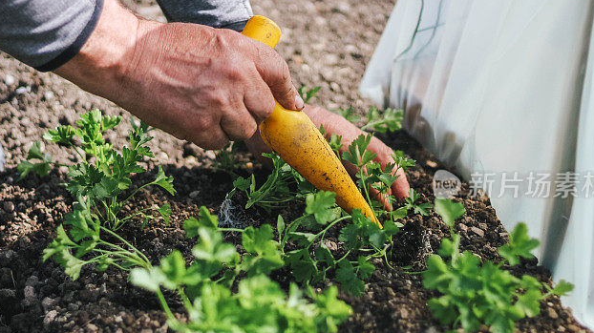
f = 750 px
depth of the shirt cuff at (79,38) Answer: 63.8 centimetres, roughly.
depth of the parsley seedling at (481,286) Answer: 56.5 centimetres, roughly.
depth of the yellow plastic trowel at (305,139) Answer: 70.9 centimetres, roughly.
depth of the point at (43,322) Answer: 69.5 centimetres, roughly.
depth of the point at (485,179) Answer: 81.4 centimetres, roughly.
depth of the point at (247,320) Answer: 52.5 centimetres, roughly.
